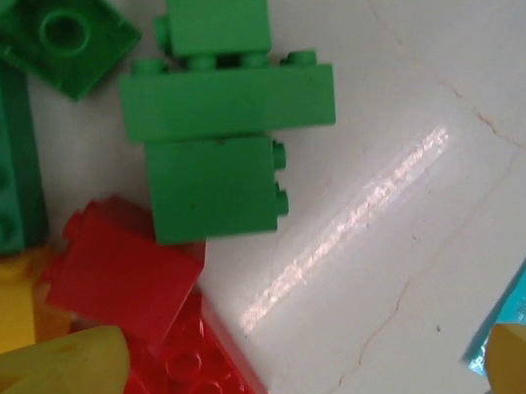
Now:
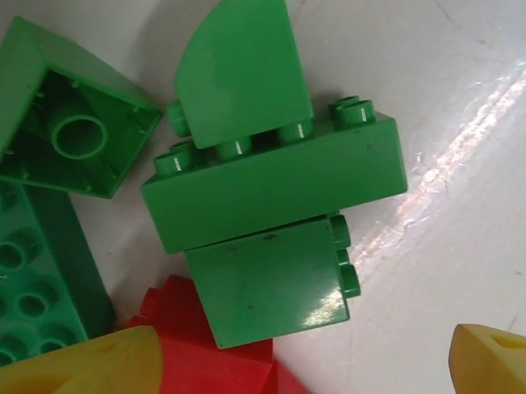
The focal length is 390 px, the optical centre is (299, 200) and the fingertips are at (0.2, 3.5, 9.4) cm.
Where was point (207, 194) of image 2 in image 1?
[174, 95]
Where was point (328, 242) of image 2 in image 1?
[268, 156]
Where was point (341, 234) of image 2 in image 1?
[279, 153]
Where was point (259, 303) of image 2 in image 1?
[201, 203]
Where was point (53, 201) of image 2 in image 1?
[17, 94]
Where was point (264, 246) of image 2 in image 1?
[214, 150]
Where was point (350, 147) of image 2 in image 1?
[295, 77]
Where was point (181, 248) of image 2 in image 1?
[142, 139]
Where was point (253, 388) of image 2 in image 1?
[182, 290]
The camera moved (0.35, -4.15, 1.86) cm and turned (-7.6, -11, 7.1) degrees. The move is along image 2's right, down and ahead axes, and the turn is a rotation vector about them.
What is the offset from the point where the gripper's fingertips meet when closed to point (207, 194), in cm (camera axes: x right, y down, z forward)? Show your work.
Match in image 1: (174, 95)
Lens distortion: small
Corrected for the turn = (174, 95) rotated by (7.6, 11, -7.1) degrees = (234, 55)
Parallax in y = 55 − 194 = -139 px
Pixels from centre = 55 − 200 = -145 px
Depth = (focal length × move down − pixels from centre × move ahead) / parallax = (390 × (-4.15) − (-145) × 1.86) / (-139) = (-1618.5 − (-269.7)) / (-139) = -1348.8 / (-139) = 9.7 cm
Right of the camera = (x − centre x) × depth / focal length = (207 − 299) × 9.7 / 390 = -2.3 cm
Down from the camera = (y − centre y) × depth / focal length = (194 − 200) × 9.7 / 390 = -0.1 cm
From the fingertips = (right, down, depth) − fingertips = (-2.3, -0.1, 9.7) − (0.2, 3.5, 9.4) = (-2.5, -3.6, 0.3) cm
If I closed now, would that point be between the fingertips? no
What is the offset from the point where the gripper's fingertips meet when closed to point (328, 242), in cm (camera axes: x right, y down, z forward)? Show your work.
Match in image 1: (268, 156)
Lens distortion: small
Corrected for the turn = (268, 156) rotated by (7.6, 11, -7.1) degrees = (335, 102)
Parallax in y = 102 − 242 = -140 px
Pixels from centre = 102 − 200 = -98 px
Depth = (focal length × move down − pixels from centre × move ahead) / parallax = (390 × (-4.15) − (-98) × 1.86) / (-140) = (-1618.5 − (-182.28)) / (-140) = -1436.22 / (-140) = 10.3 cm
Right of the camera = (x − centre x) × depth / focal length = (328 − 299) × 10.3 / 390 = 0.8 cm
Down from the camera = (y − centre y) × depth / focal length = (242 − 200) × 10.3 / 390 = 1.1 cm
From the fingertips = (right, down, depth) − fingertips = (0.8, 1.1, 10.3) − (0.2, 3.5, 9.4) = (0.6, -2.4, 0.9) cm
If I closed now, would that point be between the fingertips? no
